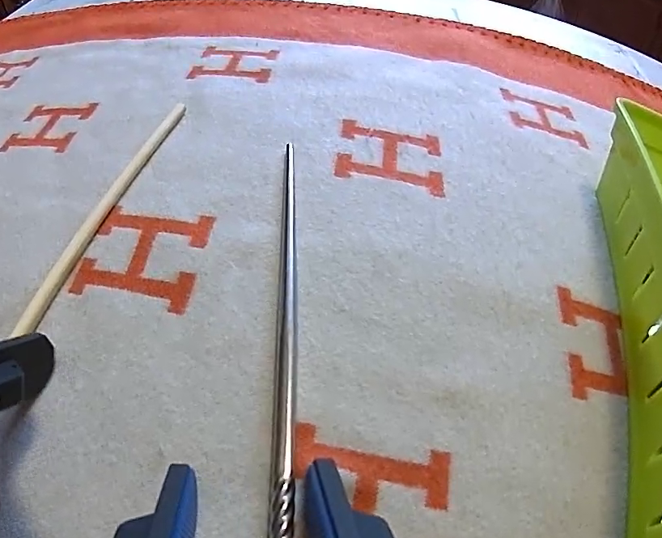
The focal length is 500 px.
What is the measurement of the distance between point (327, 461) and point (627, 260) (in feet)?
0.454

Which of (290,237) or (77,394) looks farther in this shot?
(290,237)

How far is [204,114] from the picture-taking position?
228 millimetres

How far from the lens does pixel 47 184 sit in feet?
0.636

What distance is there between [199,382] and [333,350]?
4.1 centimetres

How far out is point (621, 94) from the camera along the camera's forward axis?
0.296 meters

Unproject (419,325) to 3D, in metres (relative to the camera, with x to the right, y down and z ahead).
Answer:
(0.029, 0.017, 0.156)

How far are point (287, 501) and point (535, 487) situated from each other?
72 mm

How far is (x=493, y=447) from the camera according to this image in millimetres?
131

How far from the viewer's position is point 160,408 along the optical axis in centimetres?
13.1

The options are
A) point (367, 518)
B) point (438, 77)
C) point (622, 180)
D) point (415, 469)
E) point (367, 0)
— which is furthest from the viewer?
point (367, 0)

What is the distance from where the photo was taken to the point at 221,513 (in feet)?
0.373

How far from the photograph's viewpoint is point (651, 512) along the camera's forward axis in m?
0.106

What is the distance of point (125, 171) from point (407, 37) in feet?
0.676

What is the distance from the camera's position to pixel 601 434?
0.136 meters

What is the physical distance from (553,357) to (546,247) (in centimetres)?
5.0

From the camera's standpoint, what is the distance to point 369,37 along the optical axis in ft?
0.973

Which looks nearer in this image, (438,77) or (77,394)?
(77,394)

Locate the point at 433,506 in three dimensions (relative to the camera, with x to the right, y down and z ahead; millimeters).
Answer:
(29, 62, 119)

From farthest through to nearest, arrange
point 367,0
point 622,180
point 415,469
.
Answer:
point 367,0 > point 622,180 > point 415,469

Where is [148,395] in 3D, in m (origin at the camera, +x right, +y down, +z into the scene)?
(-0.053, 0.036, 0.133)

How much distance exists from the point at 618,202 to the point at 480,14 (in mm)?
259

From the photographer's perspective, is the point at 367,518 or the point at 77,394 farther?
the point at 77,394
